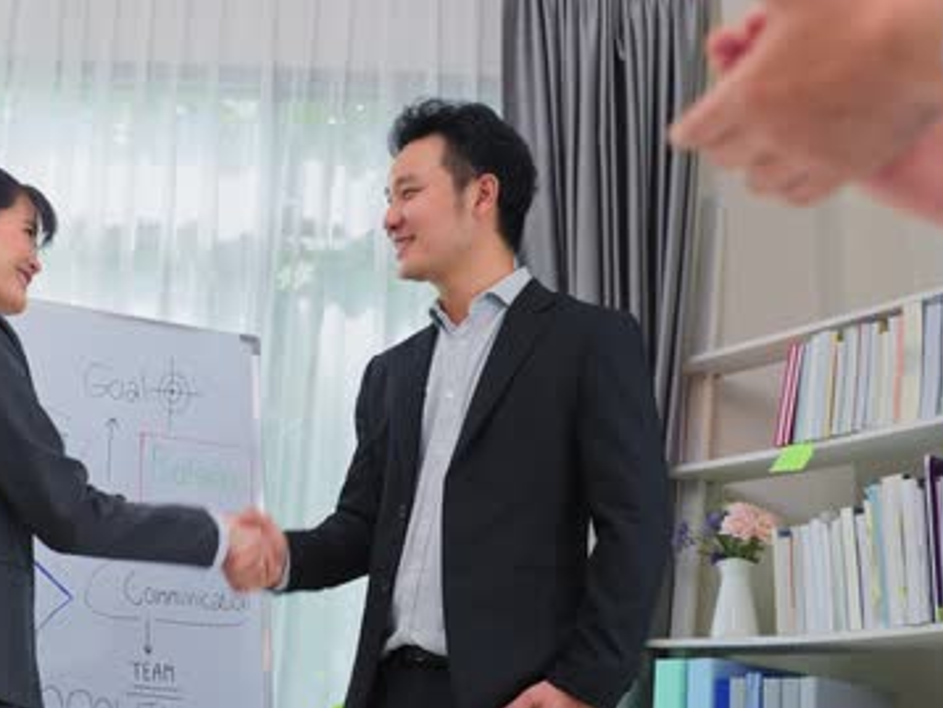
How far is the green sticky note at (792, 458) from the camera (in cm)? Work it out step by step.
Edge pixels: (769, 470), (814, 445)
True span ≈ 10.7 cm
Span in pixels = √((814 − 769)² + (470 − 445)²) = 51 px
Focal length ≈ 1490 px
Depth = focal length × true span ÷ span in pixels = 1490 × 10.7 ÷ 51 = 312.6 cm
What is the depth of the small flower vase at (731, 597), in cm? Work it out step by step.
Edge pixels: (734, 557), (734, 638)
True span ≈ 17.5 cm
Span in pixels = 638 − 557 = 81 px
Depth = focal length × true span ÷ span in pixels = 1490 × 17.5 ÷ 81 = 321.9 cm
